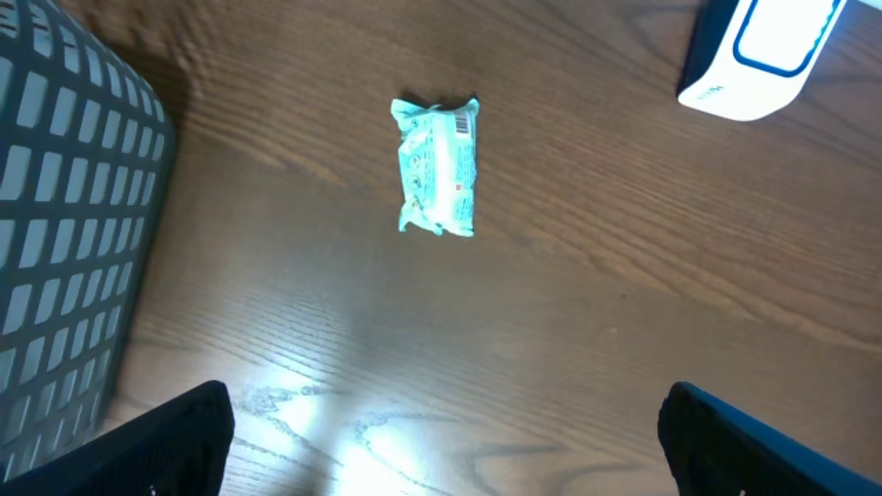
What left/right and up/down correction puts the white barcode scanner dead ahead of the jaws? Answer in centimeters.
26.5 centimeters right; 6.7 centimeters up

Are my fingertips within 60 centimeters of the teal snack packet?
Yes

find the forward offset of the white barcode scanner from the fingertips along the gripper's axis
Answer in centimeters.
Approx. 34.1 centimeters

